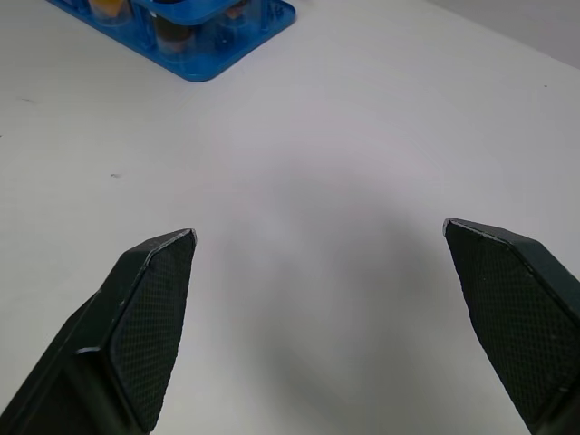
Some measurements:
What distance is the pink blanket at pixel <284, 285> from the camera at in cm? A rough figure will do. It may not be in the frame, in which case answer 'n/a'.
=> n/a
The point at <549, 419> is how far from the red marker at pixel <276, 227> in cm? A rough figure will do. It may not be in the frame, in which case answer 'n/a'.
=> n/a
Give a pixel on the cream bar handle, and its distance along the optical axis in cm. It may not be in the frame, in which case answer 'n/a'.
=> n/a
